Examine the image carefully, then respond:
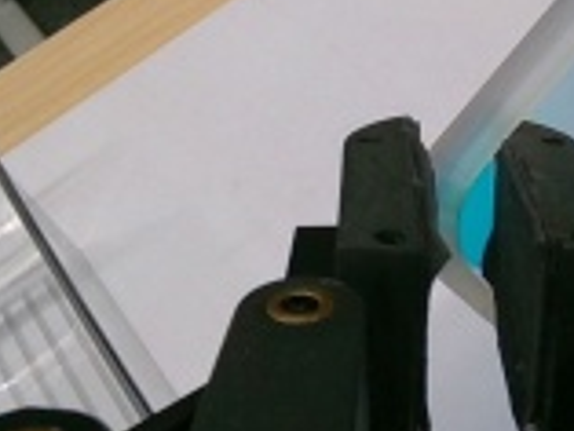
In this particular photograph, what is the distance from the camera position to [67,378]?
1.033 ft

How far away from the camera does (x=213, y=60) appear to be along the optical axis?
40.1cm

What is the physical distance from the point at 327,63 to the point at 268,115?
0.038 metres

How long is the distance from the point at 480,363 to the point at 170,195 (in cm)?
15.9

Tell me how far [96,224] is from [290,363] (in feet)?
0.988

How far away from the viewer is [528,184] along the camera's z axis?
0.090 metres

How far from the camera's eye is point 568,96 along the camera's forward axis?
122 mm

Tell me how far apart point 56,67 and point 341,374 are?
0.437 metres

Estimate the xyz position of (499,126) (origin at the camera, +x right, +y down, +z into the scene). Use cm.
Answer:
(3.0, -1.3, 10.8)

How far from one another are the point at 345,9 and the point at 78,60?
0.543 feet

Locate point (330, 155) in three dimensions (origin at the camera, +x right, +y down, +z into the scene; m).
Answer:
(0.020, -0.026, 0.340)

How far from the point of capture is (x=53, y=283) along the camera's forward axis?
344mm

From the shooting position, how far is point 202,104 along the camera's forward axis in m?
0.385

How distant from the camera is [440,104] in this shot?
0.338 metres

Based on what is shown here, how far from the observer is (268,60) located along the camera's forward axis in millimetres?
388

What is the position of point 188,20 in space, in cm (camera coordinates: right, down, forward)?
(-5.4, -11.2, 46.2)

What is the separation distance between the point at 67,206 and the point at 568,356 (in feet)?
1.045

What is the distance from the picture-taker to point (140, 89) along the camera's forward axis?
0.405 metres
